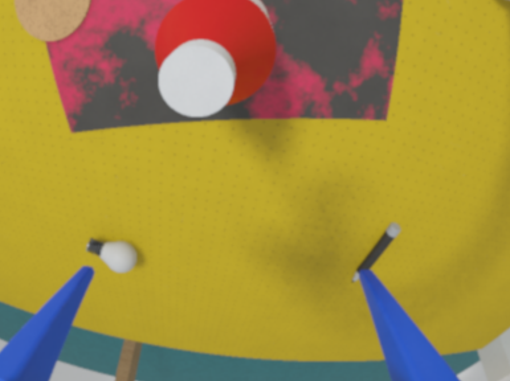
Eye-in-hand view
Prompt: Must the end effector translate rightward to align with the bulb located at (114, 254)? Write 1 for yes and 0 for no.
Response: 0

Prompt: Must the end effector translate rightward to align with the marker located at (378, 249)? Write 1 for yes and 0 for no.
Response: 1

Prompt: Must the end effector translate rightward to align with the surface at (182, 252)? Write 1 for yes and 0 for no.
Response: 0

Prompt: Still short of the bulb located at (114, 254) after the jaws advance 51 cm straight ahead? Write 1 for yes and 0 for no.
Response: 0

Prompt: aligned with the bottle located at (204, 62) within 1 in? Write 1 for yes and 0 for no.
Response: 0

